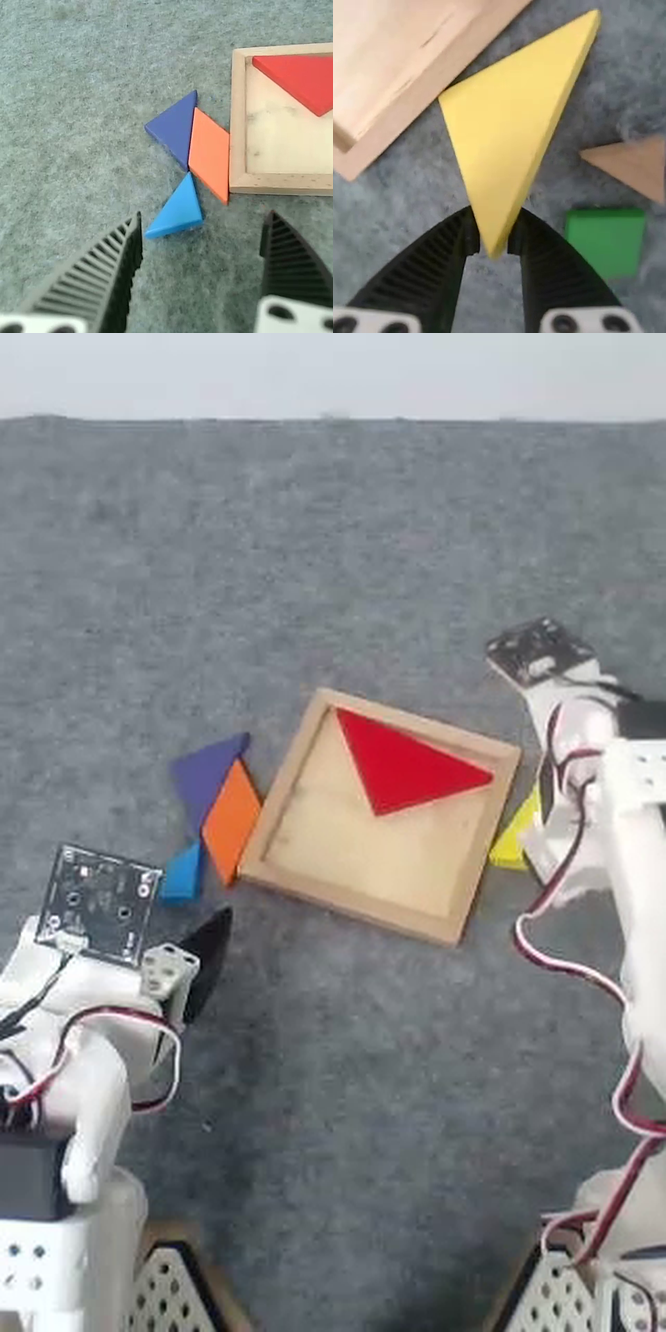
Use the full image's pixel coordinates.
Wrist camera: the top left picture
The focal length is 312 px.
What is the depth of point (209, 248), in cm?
17.6
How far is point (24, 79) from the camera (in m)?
0.276
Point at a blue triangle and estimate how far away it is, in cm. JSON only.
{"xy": [176, 210], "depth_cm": 18.0}
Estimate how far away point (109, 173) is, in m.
0.212
